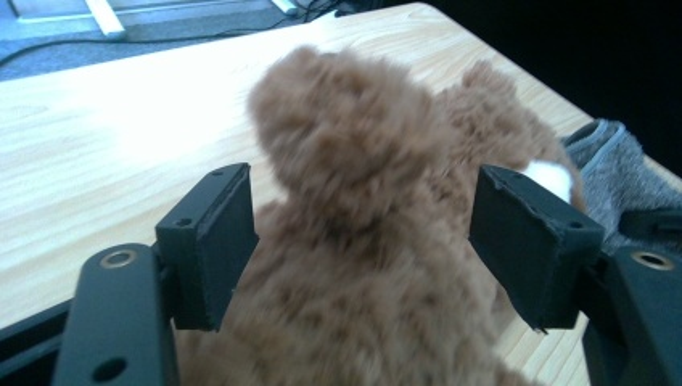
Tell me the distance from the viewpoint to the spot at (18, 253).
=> Looks like 200 mm.
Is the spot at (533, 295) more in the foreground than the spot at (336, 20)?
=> yes
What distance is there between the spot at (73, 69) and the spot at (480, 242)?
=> It's about 347 mm.
